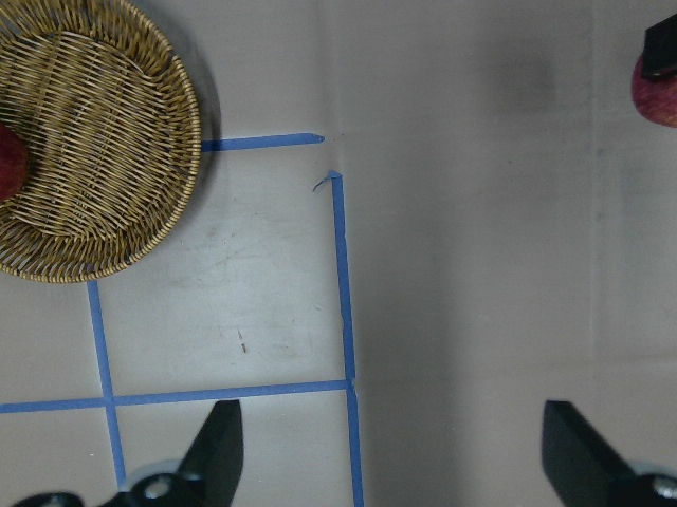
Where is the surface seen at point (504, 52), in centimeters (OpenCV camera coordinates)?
(13.7, -17.7, 43.3)

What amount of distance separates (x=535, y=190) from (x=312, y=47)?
0.24 metres

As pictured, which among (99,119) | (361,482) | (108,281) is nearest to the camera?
(99,119)

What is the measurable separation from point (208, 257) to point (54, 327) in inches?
6.49

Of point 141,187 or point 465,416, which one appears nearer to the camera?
point 141,187

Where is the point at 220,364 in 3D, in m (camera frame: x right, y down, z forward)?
(-0.123, 0.108, 0.477)

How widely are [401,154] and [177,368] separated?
294 millimetres

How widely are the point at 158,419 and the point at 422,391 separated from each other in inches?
10.30

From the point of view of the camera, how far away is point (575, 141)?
446 mm

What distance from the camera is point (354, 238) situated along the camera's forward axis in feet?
1.51

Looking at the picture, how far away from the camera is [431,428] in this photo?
0.49m

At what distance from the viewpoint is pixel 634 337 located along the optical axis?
1.572ft

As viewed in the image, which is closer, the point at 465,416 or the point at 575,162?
the point at 575,162

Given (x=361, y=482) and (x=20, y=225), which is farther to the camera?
(x=361, y=482)

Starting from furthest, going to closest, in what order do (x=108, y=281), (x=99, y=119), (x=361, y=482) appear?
1. (x=361, y=482)
2. (x=108, y=281)
3. (x=99, y=119)

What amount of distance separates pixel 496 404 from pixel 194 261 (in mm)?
324

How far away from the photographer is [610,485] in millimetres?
103

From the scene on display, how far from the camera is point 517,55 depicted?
0.43 meters

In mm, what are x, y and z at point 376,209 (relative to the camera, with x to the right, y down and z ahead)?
(26, -40, 455)

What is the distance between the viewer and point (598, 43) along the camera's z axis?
0.43m

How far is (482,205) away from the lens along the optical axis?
1.494 ft

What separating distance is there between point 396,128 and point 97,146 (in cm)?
26.6

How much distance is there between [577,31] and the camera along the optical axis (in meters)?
0.43
